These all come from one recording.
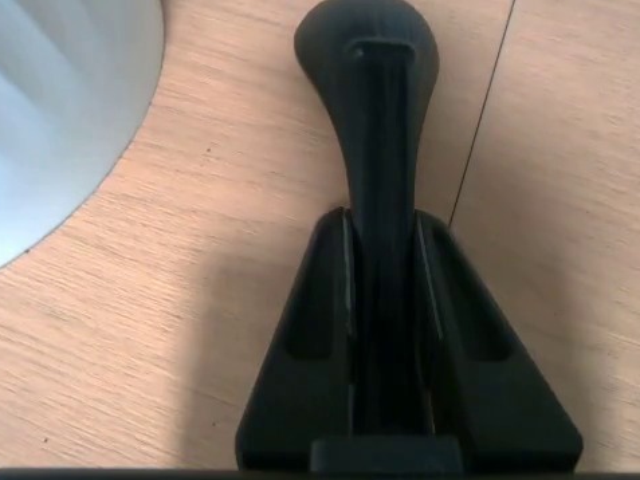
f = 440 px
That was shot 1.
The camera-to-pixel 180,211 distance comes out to 15.7 centimeters.
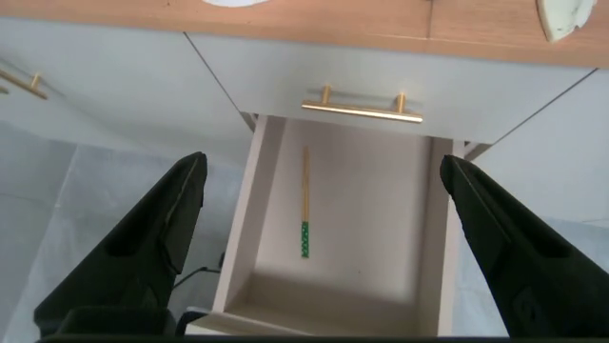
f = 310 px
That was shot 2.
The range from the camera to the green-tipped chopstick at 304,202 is 65.5 centimeters.
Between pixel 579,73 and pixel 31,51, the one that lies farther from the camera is pixel 31,51.
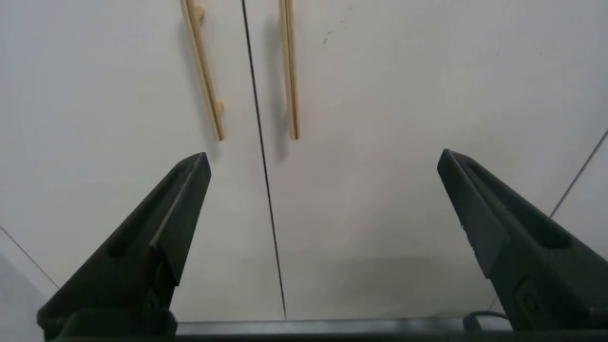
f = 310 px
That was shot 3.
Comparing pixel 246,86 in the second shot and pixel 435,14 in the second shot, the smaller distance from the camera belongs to pixel 435,14 in the second shot.
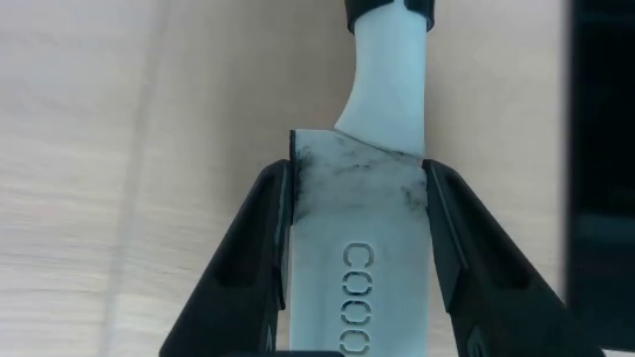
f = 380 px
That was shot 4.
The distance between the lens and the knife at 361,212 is 12.5 centimeters.
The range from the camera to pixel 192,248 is 18.5 centimeters.
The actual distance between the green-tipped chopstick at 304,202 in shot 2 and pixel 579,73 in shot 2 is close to 47.8 centimeters.
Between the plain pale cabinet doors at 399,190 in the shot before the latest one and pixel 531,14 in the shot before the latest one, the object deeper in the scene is the plain pale cabinet doors at 399,190 in the shot before the latest one.
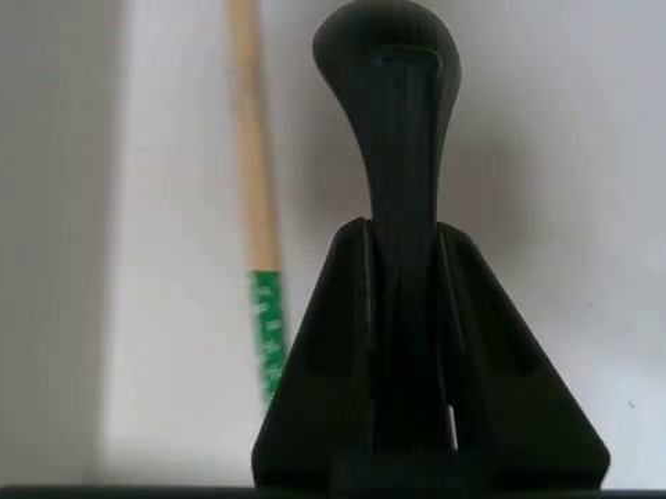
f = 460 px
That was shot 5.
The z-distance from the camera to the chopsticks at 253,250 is 23.4 centimeters.
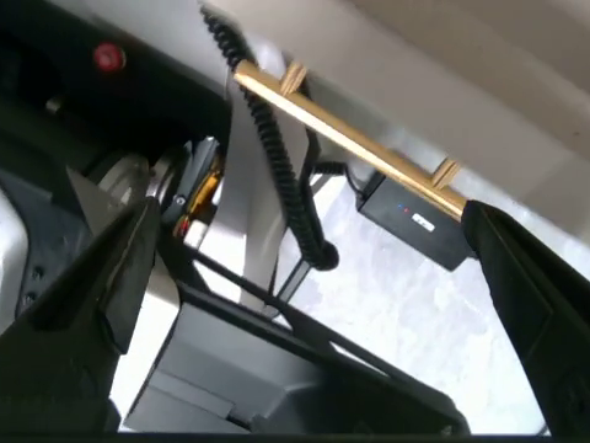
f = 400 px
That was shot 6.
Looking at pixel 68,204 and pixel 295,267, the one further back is pixel 295,267.
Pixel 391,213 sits 71.4 centimeters from the camera.
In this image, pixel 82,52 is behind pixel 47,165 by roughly 15.7 centimeters.
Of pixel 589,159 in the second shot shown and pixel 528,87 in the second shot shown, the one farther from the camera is pixel 589,159 in the second shot shown.
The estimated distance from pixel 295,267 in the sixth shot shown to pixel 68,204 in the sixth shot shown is 32.8 centimeters.
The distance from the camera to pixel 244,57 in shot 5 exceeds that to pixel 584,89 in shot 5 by 4.2 centimeters.
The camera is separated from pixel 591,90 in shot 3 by 31.8 centimeters.
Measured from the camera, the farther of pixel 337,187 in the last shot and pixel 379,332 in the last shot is pixel 379,332 in the last shot.
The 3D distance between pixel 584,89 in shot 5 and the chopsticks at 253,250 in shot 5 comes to 17.3 centimeters.
